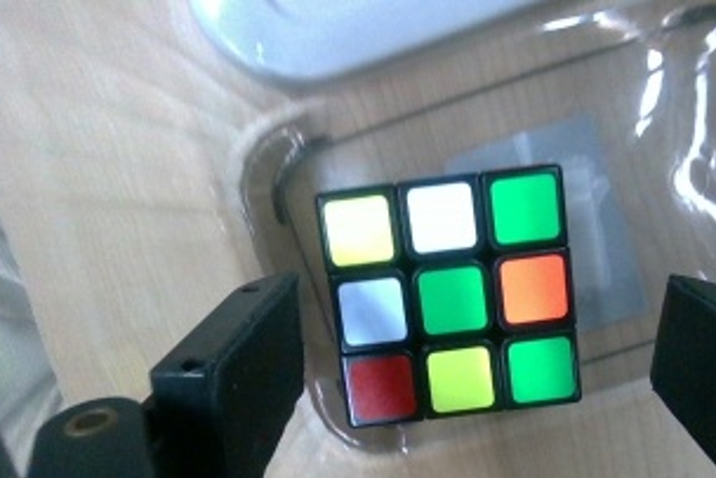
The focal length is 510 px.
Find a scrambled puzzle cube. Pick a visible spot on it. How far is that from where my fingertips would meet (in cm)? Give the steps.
Where the fingertips would meet: pixel (467, 321), depth: about 11.2 cm
Scrambled puzzle cube: pixel (451, 295), depth: about 11.5 cm
Ahead = object depth - fingertip depth = 11.5 - 11.2 = 0.3 cm
Right of the fingertips: about -0.4 cm
Down from the fingertips: about -0.6 cm
Total distance = sqrt(ahead^2 + right^2 + down^2) = sqrt(0.3^2 + (-0.4)^2 + (-0.6)^2) = 0.8 cm
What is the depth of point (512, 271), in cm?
11.5
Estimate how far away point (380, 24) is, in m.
0.164
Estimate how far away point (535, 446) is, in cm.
18.6
